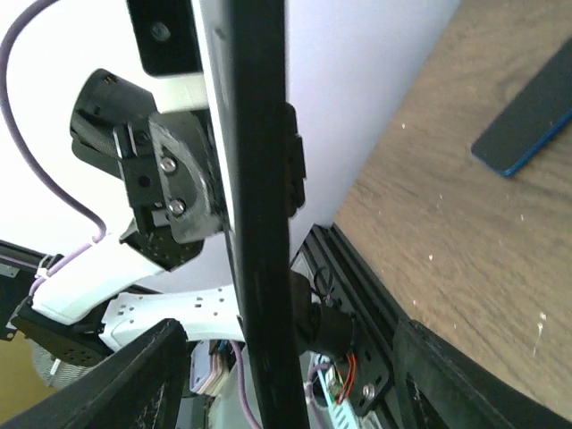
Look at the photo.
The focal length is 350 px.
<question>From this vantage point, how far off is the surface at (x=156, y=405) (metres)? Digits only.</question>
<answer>0.080</answer>
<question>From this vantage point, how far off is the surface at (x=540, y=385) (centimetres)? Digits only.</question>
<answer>25.4</answer>
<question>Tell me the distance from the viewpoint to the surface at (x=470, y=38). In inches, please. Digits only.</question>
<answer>19.8</answer>
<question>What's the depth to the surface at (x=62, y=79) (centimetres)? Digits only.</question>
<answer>53.6</answer>
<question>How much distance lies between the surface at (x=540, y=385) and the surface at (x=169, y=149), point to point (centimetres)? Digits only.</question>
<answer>30.3</answer>
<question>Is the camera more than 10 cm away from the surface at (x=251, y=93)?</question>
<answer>No.</answer>
